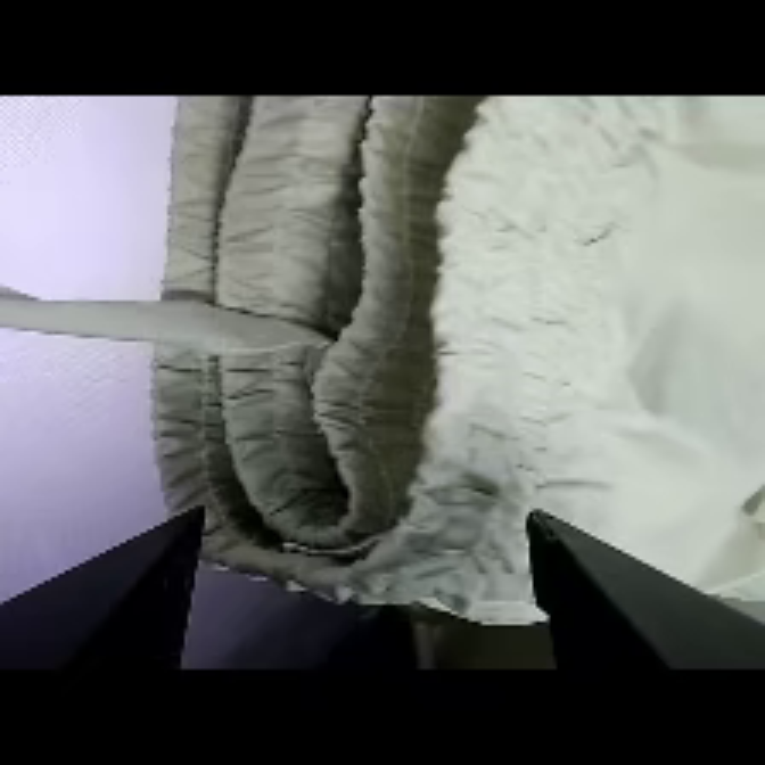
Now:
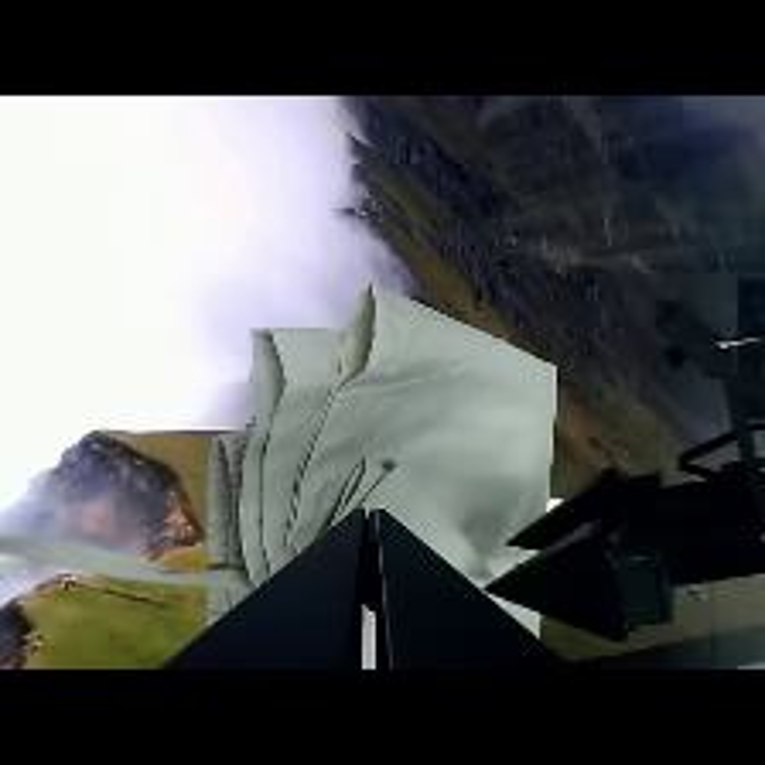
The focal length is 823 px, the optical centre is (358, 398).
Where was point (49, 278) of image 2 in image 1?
out of view
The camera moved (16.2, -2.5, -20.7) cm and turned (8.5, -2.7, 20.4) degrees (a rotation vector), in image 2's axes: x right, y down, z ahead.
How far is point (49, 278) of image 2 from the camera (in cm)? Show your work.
Match in image 1: out of view, so can't triangulate
Estimated depth ≈ 33.1 cm
